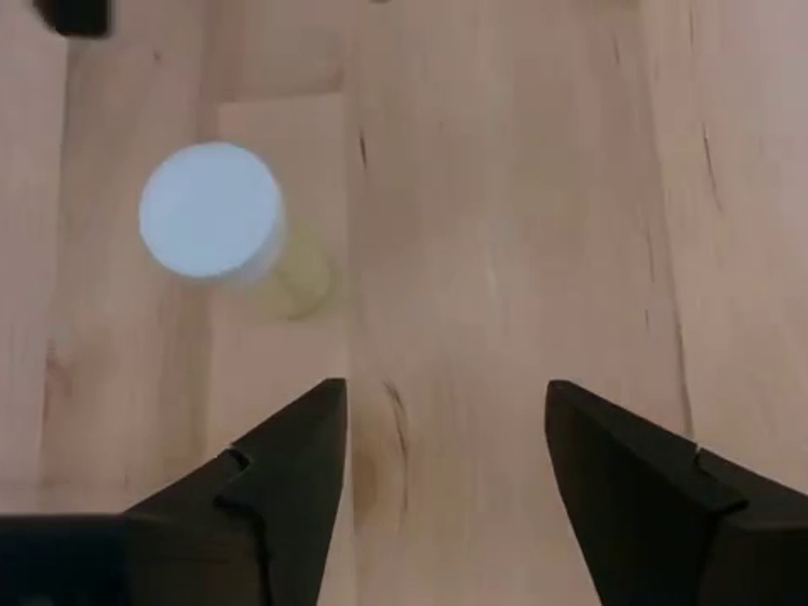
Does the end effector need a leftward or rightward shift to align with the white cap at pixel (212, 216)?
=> Left.
